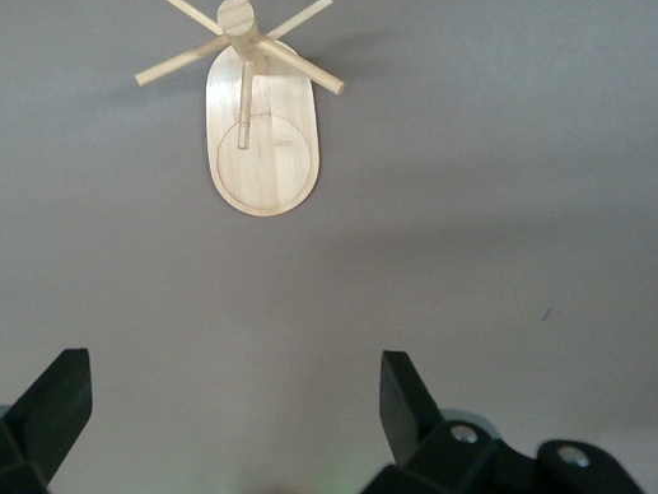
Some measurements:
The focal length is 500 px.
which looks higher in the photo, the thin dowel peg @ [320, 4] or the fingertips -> the thin dowel peg @ [320, 4]
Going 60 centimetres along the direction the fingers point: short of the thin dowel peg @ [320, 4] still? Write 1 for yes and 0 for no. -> 0
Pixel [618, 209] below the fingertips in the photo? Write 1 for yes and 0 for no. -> 0
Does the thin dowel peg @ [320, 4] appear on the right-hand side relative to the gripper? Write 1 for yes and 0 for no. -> 1
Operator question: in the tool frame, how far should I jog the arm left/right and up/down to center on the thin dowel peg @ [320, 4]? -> right: 5.8 centimetres, up: 20.6 centimetres
